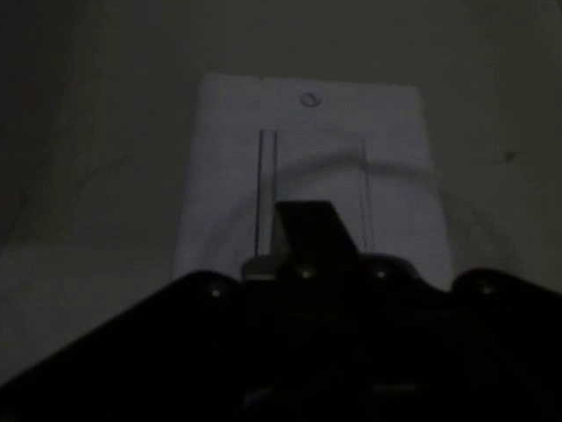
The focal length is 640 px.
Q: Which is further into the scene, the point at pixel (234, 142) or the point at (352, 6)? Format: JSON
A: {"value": "point at (352, 6)"}
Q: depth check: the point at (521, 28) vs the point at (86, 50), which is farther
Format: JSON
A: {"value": "point at (521, 28)"}
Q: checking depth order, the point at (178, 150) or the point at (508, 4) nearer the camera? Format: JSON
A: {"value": "point at (178, 150)"}
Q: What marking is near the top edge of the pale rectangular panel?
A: A small dark circle
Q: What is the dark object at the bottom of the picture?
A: It is a black robot gripper.
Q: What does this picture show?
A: A dark gripper reaches toward a pale rectangular sheet or panel with lines on it, set against a plain surface in dim light.
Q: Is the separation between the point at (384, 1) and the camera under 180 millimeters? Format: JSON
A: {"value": false}
